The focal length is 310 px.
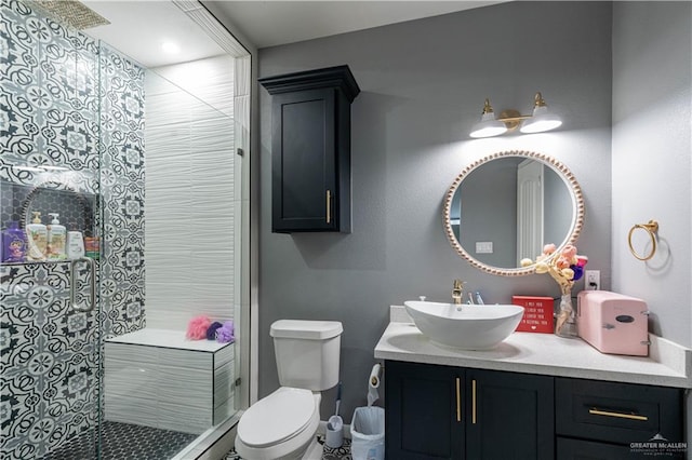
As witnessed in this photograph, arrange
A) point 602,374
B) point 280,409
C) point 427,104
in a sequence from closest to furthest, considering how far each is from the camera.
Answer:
point 602,374 < point 280,409 < point 427,104

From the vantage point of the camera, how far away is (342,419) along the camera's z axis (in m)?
1.97

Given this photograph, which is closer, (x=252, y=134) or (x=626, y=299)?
(x=626, y=299)

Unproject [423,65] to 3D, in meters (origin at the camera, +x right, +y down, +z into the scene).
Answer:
(0.48, -1.03, 1.94)

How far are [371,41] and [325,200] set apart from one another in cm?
112

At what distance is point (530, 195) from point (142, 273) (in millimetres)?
2502

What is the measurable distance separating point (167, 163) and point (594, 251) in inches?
106

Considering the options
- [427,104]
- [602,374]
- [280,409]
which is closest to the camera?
[602,374]

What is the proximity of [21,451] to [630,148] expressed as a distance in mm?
3340

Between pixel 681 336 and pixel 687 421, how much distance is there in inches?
11.8

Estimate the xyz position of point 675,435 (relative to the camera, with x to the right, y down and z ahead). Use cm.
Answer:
(121, 76, 114)

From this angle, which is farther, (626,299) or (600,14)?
(600,14)

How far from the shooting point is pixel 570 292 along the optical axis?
5.38 ft

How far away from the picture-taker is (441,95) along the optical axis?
1.91m

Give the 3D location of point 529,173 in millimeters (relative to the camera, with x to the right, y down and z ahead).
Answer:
(1047, -324, 1781)

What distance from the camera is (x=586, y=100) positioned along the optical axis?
5.58 ft

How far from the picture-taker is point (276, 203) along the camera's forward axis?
1.93 metres

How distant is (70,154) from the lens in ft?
5.69

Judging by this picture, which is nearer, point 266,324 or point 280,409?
point 280,409

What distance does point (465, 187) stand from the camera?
6.08 feet

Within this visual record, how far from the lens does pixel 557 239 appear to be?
1.73m

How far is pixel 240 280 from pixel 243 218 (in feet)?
1.40

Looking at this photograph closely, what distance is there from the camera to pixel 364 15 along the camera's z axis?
193 centimetres
